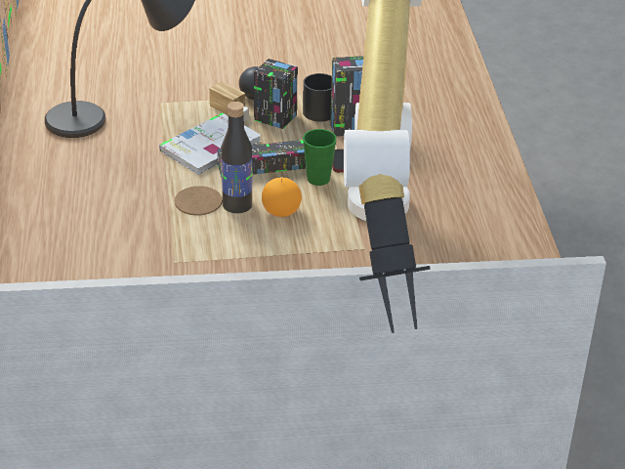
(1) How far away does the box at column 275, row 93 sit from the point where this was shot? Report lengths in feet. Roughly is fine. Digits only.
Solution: 9
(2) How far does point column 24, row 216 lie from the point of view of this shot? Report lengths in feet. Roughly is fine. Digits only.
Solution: 9
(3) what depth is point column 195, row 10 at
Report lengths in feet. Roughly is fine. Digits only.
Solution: 11
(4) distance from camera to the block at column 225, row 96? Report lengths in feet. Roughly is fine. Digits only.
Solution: 9
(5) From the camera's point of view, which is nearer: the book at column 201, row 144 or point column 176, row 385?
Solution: point column 176, row 385
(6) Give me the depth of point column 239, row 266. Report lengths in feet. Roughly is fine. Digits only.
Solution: 8
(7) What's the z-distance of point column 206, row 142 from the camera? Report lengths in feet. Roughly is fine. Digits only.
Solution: 9
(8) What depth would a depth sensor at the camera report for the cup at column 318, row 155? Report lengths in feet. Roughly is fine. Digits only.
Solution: 9
